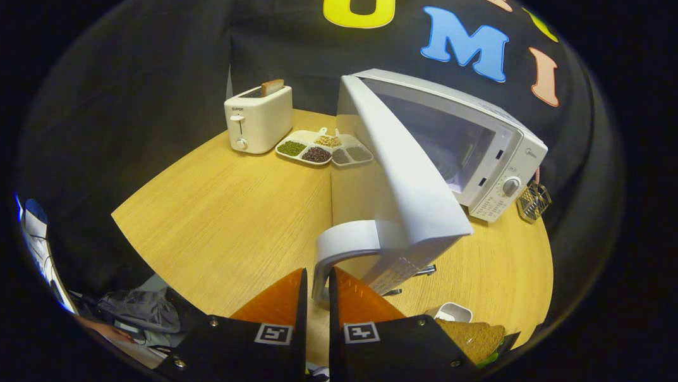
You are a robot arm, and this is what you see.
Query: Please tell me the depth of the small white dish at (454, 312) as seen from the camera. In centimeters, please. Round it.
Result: The camera is 23 centimeters from the small white dish at (454, 312).
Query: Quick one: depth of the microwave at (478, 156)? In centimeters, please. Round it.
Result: Close to 35 centimeters.
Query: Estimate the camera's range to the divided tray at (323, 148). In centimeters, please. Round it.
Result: Depth: 56 centimeters.
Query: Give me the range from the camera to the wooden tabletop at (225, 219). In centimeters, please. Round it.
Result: 35 centimeters or so.
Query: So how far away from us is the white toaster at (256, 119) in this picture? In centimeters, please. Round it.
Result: Depth: 44 centimeters.
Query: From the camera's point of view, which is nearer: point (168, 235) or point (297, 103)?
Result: The nearer one is point (168, 235).
